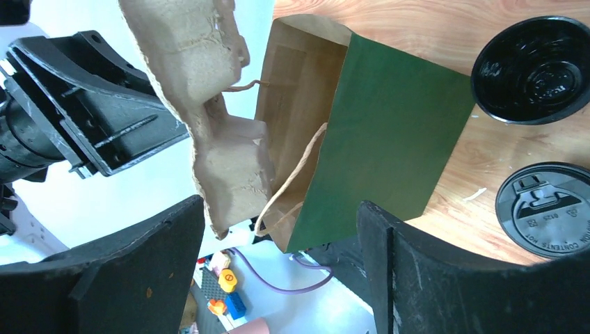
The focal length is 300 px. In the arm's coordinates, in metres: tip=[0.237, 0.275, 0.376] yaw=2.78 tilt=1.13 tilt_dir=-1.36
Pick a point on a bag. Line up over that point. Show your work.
Bag: at (392, 101)
Spot straight below the gripper: (500, 174)
Error right in the picture ~ -0.037 m
Error up in the picture ~ 0.076 m
Picture right, in the arm's axes = (cos(yaw), sin(yaw)) = (cos(2.78), sin(2.78)) = (-0.935, 0.354)
Picture up, in the arm's axes = (-sin(yaw), cos(yaw)) = (-0.354, -0.935)
Move = error right * picture right + error up * picture up = -0.037 * (-0.935, 0.354) + 0.076 * (-0.354, -0.935) = (0.008, -0.084) m
Target = tip + move = (0.237, 0.275) + (0.008, -0.084) = (0.245, 0.191) m
Length of the move = sqrt(0.008**2 + (-0.084)**2) = 0.084 m
Lined up before the move (within 0.02 m)? 0.084 >= 0.02, so no
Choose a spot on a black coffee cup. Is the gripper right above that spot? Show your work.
Black coffee cup: at (531, 67)
Spot straight below the gripper: (500, 174)
Error right in the picture ~ 0.041 m
Error up in the picture ~ 0.117 m
Picture right, in the arm's axes = (cos(yaw), sin(yaw)) = (cos(2.78), sin(2.78)) = (-0.935, 0.354)
Picture up, in the arm's axes = (-sin(yaw), cos(yaw)) = (-0.354, -0.935)
Move = error right * picture right + error up * picture up = 0.041 * (-0.935, 0.354) + 0.117 * (-0.354, -0.935) = (-0.080, -0.095) m
Target = tip + move = (0.237, 0.275) + (-0.080, -0.095) = (0.157, 0.180) m
Length of the move = sqrt((-0.080)**2 + (-0.095)**2) = 0.124 m
Lined up (within 0.02 m)? 0.124 >= 0.02, so no
